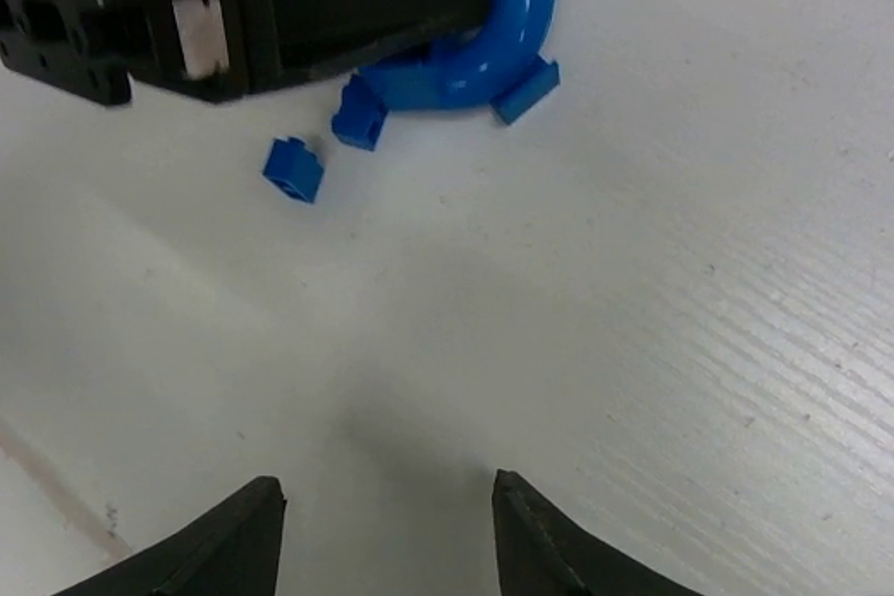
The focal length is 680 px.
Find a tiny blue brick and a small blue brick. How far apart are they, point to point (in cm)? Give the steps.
Tiny blue brick: at (294, 169), depth ≈ 16.6 cm
Small blue brick: at (360, 121), depth ≈ 16.8 cm
Gap across the image ≈ 2.0 cm
Depth gap = 16.8 − 16.6 = 0.2 cm
Straight-line distance = √(gap across the image² + depth gap²) = √(2.0² + 0.2²) = 2.0 cm
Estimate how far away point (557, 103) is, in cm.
16.2
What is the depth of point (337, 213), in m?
0.176
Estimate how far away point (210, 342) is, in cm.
18.3
